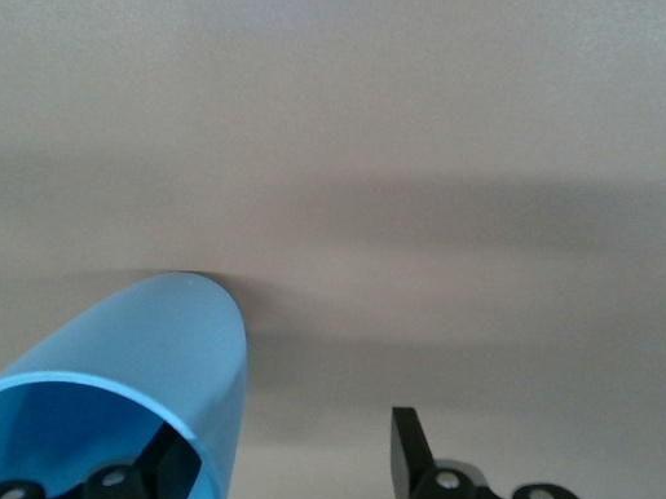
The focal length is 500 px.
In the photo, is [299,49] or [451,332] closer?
[299,49]

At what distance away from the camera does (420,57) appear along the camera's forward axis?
0.196 meters

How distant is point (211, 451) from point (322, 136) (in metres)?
0.128

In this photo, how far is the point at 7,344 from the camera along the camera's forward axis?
23.9cm

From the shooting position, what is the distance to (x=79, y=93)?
201 mm

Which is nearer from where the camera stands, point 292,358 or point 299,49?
point 299,49

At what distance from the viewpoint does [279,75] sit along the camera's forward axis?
7.83 inches

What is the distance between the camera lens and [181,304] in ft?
0.611

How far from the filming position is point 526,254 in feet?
0.730

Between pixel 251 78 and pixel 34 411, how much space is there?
144 millimetres

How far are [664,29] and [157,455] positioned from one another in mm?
231

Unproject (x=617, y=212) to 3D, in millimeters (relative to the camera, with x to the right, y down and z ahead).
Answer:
(124, -16, 216)

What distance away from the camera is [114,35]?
19.4cm

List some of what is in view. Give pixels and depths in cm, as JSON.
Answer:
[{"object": "cup", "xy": [161, 338], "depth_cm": 15.4}]

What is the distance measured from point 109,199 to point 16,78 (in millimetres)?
59

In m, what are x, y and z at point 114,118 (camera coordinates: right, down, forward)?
(-0.090, -0.054, 0.204)

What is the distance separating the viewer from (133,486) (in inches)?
4.33
